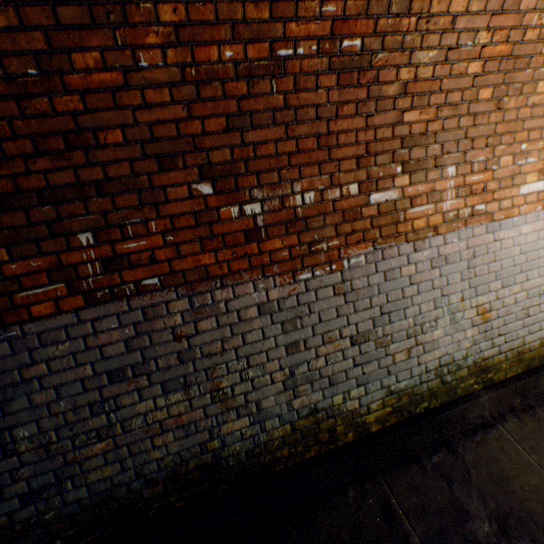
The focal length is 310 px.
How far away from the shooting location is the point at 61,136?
1673 mm

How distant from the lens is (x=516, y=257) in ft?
10.1

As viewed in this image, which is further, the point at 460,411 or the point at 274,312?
the point at 460,411

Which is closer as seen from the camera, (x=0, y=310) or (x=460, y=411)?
(x=0, y=310)

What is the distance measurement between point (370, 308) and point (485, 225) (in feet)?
4.38

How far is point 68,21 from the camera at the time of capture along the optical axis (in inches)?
56.9

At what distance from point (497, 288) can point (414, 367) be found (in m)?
1.11

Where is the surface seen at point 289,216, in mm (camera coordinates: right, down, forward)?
(123, -407, 2277)

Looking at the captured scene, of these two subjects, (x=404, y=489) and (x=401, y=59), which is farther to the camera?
(x=404, y=489)

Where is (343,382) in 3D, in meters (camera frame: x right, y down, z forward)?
(0.59, 0.92, 2.66)

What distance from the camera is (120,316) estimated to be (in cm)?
202

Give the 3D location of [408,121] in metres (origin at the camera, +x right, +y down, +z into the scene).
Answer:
(1.02, -1.14, 2.40)

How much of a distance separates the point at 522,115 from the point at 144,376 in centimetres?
370

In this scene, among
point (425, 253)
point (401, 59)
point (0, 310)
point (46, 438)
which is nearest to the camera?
point (0, 310)

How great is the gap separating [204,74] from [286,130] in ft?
2.03

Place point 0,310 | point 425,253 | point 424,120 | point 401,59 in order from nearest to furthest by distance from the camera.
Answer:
point 0,310
point 401,59
point 424,120
point 425,253

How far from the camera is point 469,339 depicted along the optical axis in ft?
9.94

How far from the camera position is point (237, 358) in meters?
2.33

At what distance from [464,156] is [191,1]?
7.64 feet

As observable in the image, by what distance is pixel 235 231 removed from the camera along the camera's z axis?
2.17 metres

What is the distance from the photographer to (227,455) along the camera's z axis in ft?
7.92

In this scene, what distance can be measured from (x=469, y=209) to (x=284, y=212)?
5.64ft

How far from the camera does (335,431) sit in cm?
270
